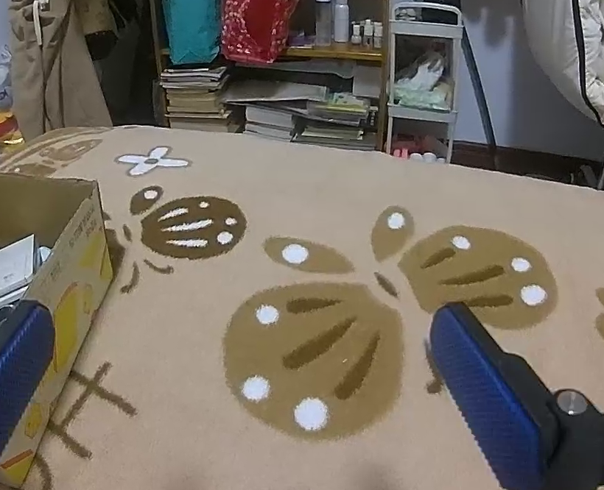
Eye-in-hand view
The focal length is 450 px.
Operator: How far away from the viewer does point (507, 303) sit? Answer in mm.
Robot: About 392 mm.
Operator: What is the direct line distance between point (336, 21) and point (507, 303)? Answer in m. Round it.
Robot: About 1.05 m.
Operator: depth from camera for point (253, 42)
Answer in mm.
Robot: About 1076 mm.
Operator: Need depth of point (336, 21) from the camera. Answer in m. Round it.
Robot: About 1.18 m.
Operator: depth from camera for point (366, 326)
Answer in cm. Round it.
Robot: About 38 cm.
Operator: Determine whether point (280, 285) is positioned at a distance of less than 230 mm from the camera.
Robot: No.
